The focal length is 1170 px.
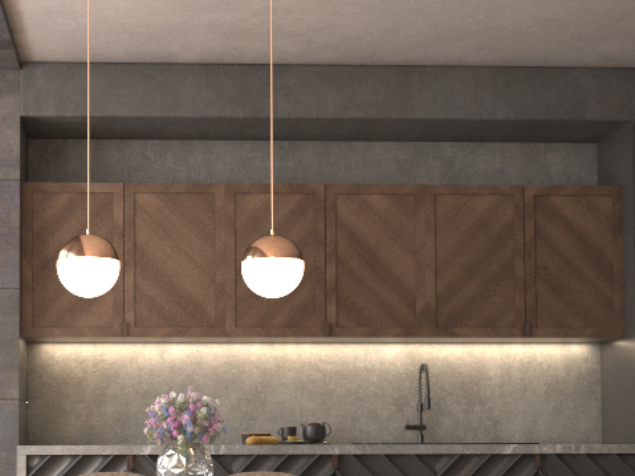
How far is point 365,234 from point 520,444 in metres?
1.44

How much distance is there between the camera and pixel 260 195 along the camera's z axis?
6676 mm

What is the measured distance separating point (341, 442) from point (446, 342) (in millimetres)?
855

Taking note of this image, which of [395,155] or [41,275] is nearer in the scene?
[41,275]

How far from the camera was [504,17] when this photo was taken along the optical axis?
612 centimetres

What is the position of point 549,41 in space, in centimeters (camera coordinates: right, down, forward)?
(119, -100, 650)

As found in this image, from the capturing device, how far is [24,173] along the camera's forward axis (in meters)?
6.61

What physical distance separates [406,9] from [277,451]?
2.32 metres

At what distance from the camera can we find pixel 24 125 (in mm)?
6591

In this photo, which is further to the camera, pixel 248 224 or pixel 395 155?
pixel 395 155

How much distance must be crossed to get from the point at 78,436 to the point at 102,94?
6.36 ft

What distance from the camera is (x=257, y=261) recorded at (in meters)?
4.39

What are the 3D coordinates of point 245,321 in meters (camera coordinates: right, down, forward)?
(-0.40, 0.46, 6.54)

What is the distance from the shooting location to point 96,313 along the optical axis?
6.41 m

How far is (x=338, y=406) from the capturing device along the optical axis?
22.6 ft

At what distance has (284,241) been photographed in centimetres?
443

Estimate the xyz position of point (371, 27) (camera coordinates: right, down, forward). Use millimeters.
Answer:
(260, -1047, 6168)

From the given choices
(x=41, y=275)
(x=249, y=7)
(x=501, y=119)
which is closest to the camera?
(x=249, y=7)

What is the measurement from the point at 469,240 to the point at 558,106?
0.88 m

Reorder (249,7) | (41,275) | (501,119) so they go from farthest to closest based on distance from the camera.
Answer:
1. (501,119)
2. (41,275)
3. (249,7)

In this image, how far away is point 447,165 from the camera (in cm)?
723

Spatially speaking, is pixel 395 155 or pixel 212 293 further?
pixel 395 155

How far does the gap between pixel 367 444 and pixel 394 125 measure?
183 cm
